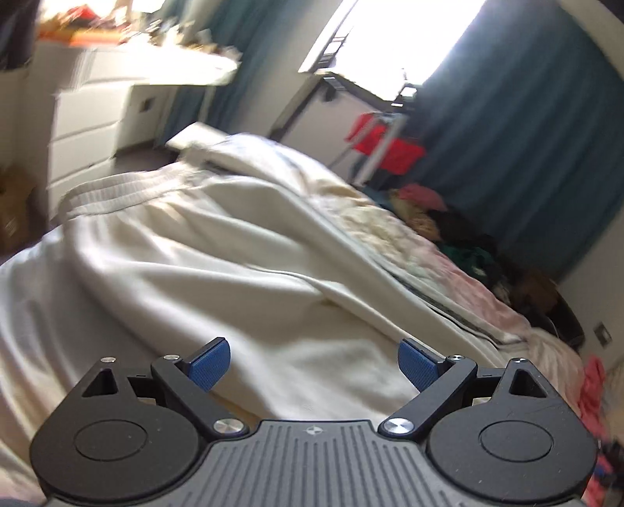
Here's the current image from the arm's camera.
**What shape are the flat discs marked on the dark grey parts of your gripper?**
They are round.

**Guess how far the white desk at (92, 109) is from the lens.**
about 68.9 cm

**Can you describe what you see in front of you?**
A pair of off-white pants with an elastic waistband is spread out across a bed with patterned bedding, and your dark gripper with blue pads is at the bottom of the view. Behind the bed are a white desk with drawers, a bright window and dark blue-green curtains. Some clothes and a red item are piled up near the curtains.

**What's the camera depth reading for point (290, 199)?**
about 44.7 cm

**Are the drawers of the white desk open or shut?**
They are shut.

